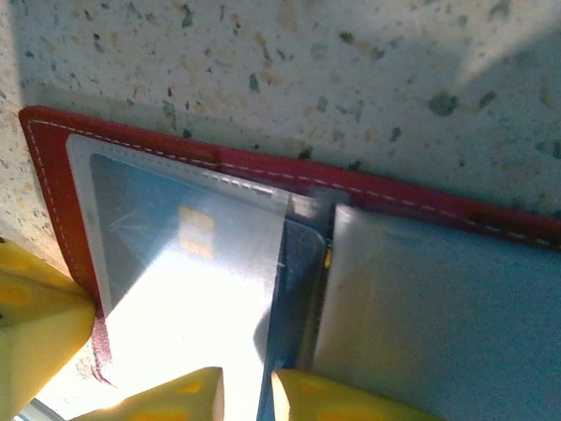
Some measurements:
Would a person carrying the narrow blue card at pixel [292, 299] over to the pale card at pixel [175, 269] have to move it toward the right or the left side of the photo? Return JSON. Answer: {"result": "left"}
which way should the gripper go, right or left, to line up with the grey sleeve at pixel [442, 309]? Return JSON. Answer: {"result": "right"}
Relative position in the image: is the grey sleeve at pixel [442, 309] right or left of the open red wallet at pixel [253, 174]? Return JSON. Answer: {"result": "right"}
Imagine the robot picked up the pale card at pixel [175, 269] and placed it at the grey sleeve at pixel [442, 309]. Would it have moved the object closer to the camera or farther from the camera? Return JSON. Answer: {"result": "closer"}
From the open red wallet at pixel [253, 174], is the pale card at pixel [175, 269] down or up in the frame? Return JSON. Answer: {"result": "down"}
